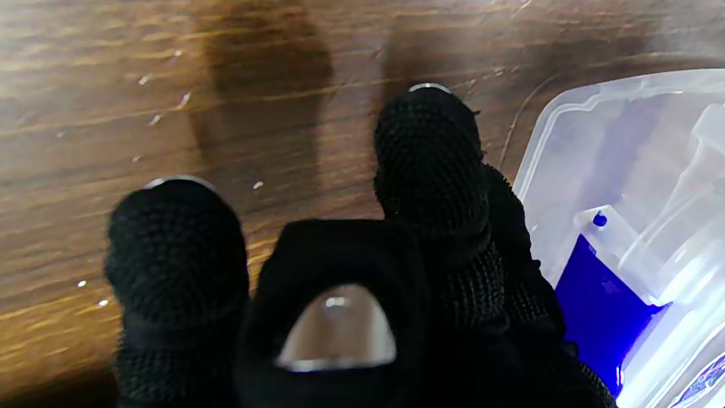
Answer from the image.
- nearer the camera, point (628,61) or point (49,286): Point (49,286)
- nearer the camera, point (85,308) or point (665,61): Point (85,308)
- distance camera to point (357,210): 14.4 cm
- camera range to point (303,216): 13.7 cm
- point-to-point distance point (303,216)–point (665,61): 13.0 cm
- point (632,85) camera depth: 15.4 cm
